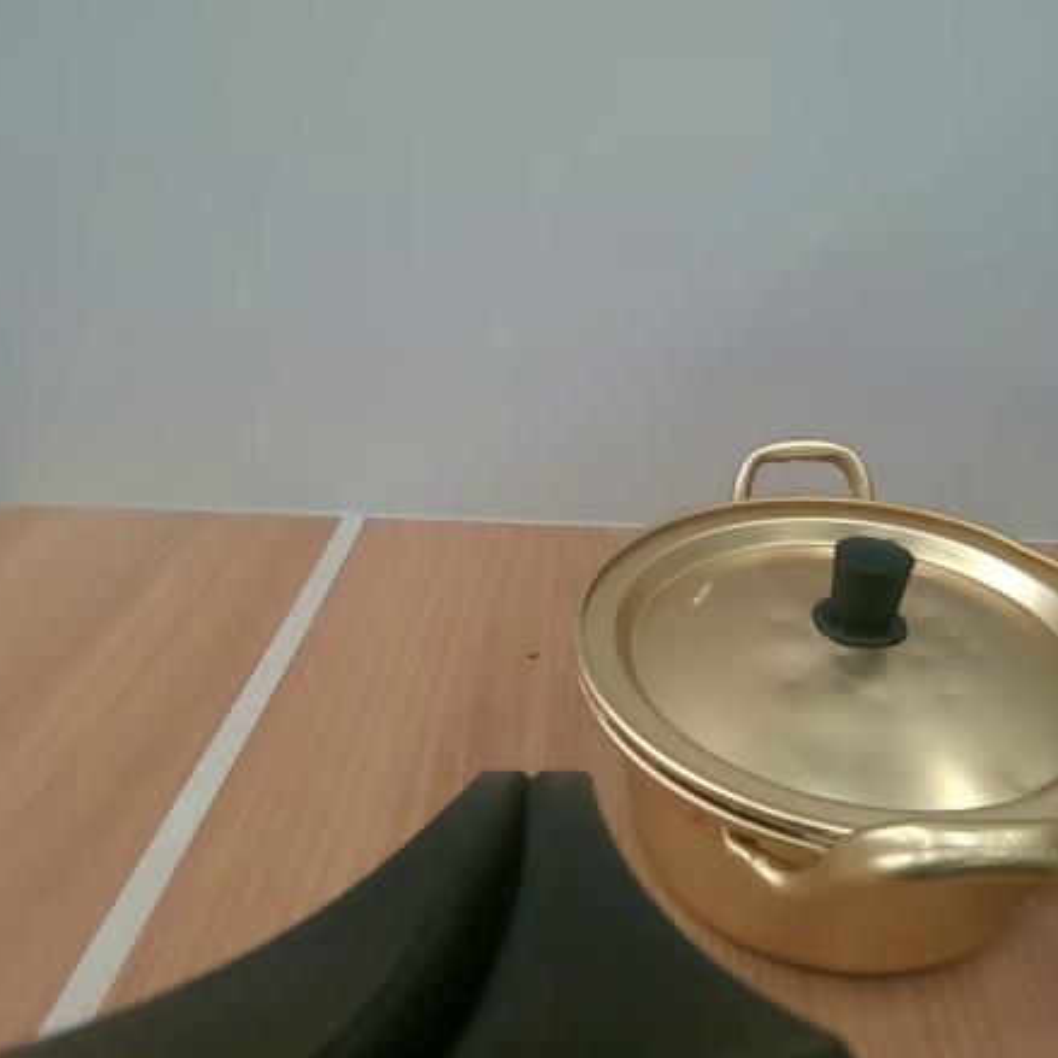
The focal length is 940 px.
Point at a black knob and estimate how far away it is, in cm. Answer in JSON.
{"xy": [871, 567], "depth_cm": 26.0}
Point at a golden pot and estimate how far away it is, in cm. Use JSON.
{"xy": [876, 712], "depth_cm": 24.6}
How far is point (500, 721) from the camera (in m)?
0.351
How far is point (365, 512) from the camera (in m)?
0.489
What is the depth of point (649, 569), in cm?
30.8
